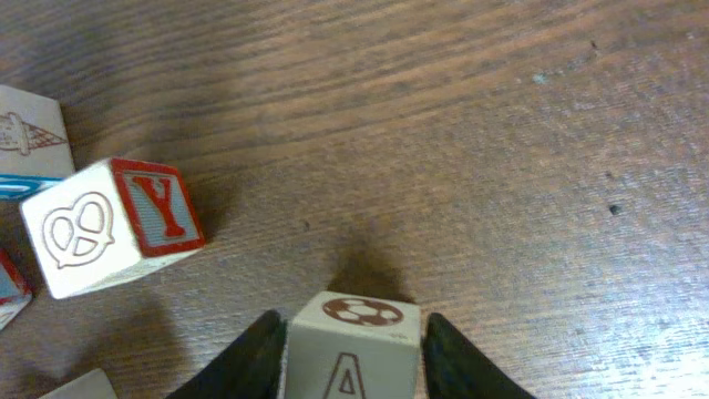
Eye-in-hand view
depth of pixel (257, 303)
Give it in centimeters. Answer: 12.3 centimeters
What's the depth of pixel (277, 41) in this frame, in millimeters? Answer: 125 millimeters
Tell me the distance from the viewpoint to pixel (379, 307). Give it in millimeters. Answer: 103 millimeters
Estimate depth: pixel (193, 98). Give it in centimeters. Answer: 13.1 centimeters
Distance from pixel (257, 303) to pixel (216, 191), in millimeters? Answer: 42 millimeters
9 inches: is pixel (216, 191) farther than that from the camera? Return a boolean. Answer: false
